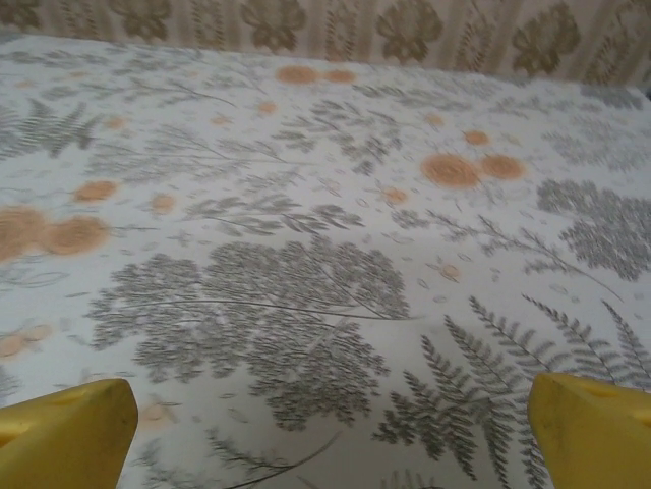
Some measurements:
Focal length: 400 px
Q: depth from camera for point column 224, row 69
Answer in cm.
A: 37
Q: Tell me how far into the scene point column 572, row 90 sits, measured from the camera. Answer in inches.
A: 15
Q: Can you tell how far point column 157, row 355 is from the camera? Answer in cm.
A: 18
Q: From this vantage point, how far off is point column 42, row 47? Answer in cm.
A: 38
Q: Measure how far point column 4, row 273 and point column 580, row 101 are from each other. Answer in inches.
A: 18
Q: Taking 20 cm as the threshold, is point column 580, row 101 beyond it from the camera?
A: yes
